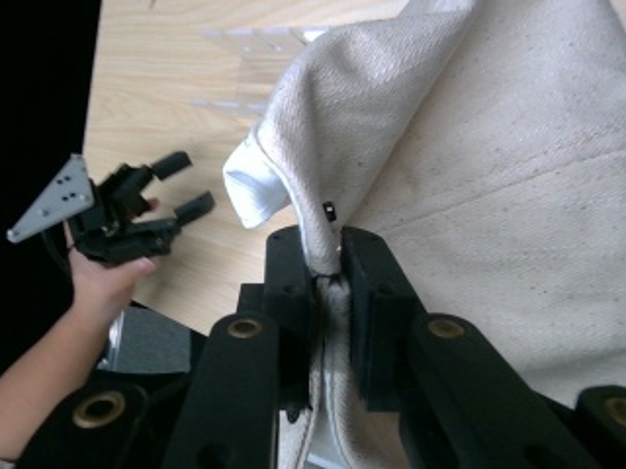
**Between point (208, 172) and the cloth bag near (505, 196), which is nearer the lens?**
the cloth bag near (505, 196)

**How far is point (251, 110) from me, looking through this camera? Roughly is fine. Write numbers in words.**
four hundred forty-eight millimetres

